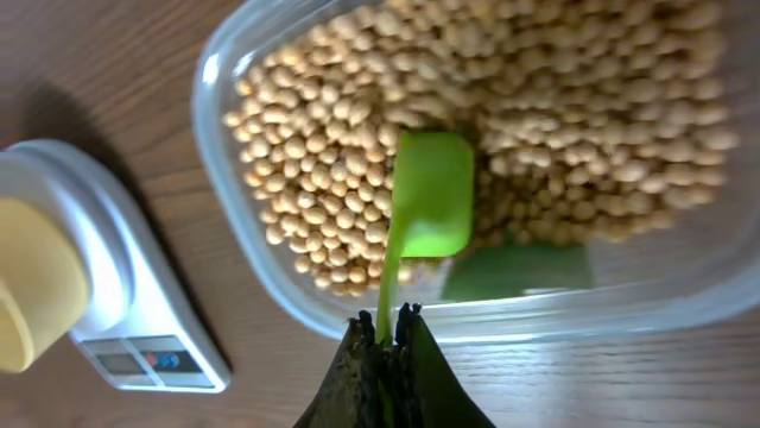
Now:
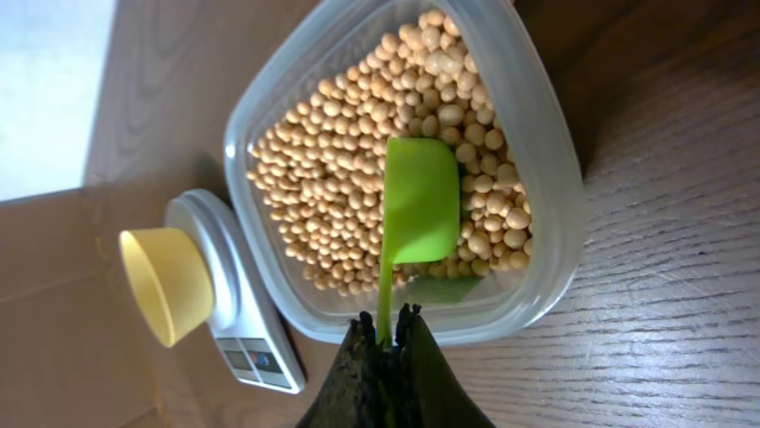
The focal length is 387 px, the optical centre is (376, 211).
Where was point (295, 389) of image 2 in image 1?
[219, 387]
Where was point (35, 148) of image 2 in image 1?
out of view
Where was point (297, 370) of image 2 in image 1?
[221, 365]
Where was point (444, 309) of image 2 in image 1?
[573, 295]
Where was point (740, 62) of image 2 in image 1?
out of view
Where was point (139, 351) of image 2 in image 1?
out of view
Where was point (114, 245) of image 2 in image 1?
out of view
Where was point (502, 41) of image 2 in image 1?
out of view
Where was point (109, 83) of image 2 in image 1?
out of view
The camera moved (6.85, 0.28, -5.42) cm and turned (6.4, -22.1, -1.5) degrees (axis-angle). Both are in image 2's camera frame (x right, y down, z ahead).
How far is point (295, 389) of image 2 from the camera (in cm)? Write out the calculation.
Same point in image 1: (219, 387)
Lens distortion: small
Without the rotation = (219, 387) rotated by (-6.4, 22.1, 1.5) degrees = (367, 424)
Parallax in x = 367 - 295 = 72 px
Pixels from centre = 367 - 376 = -9 px
Depth = (focal length * move right - pixels from centre * move ahead) / parallax = (387 * 6.85 - (-9) * (-5.42)) / 72 = (2650.95 - 48.78) / 72 = 2602.17 / 72 = 36.1 cm
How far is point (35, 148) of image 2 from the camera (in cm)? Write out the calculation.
Same point in image 1: out of view, so can't triangulate
Depth by eye ~ 73.1 cm
